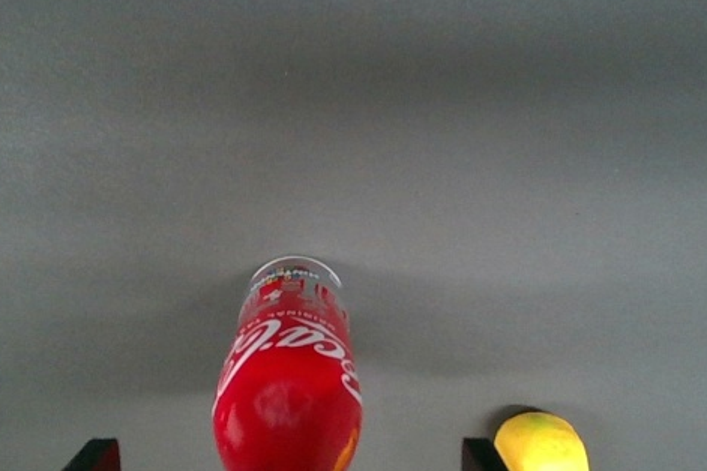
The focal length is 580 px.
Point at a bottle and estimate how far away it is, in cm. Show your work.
Location: (288, 389)
Edges: (215, 433), (358, 433)
Apparent span = 358 - 215 = 143 px
Physical span ≈ 4.4 cm
Depth = focal length * physical span / apparent span = 580 * 4.4 / 143 = 17.8 cm
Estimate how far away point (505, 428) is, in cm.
30.9
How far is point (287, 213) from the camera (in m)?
0.287
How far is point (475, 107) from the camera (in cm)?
27.5
